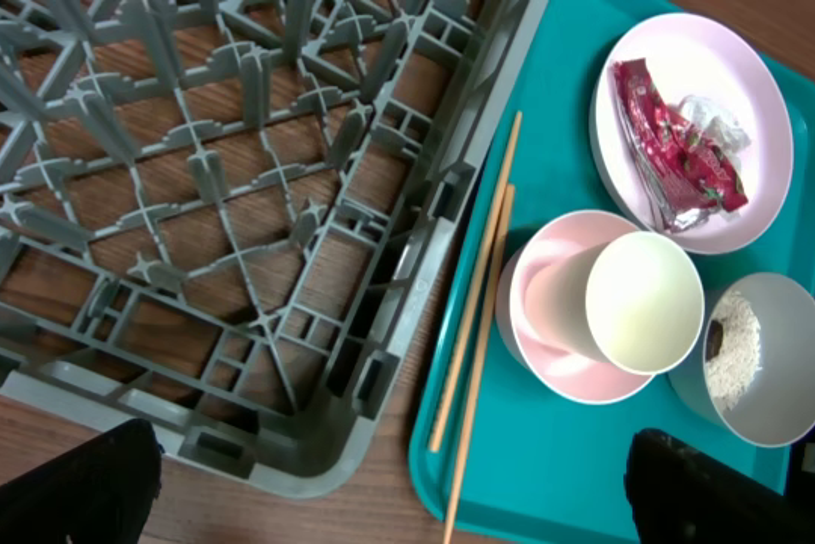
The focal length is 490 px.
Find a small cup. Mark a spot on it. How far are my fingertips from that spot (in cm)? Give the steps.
Where the fingertips would meet: at (390, 447), depth ≈ 9.5 cm
Small cup: at (613, 301), depth ≈ 26.1 cm
Ahead = object depth - fingertip depth = 26.1 - 9.5 = 16.6 cm
Right of the fingertips ≈ 11.7 cm
Down from the fingertips ≈ -1.9 cm
Distance = sqrt(ahead^2 + right^2 + down^2) = sqrt(16.6^2 + 11.7^2 + (-1.9)^2) = 20.4 cm
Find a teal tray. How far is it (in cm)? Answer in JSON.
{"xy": [542, 496], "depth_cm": 33.4}
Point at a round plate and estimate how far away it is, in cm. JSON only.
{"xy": [704, 62], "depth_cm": 38.6}
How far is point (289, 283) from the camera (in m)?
0.299
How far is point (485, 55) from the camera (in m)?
0.275
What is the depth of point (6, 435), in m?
0.257
